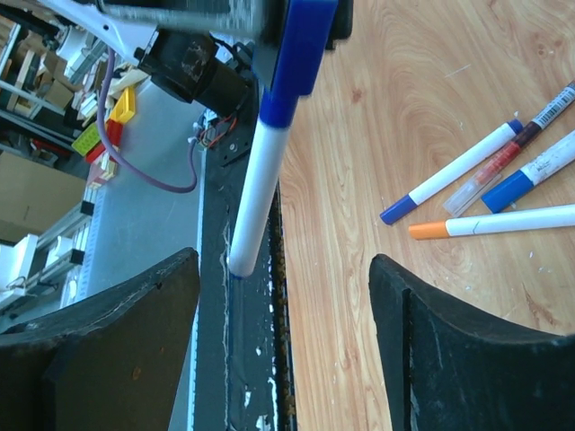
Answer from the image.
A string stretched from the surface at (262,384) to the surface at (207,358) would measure 9 cm.
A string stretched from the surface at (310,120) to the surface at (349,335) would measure 24 cm.
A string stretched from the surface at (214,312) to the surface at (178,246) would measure 14 cm.
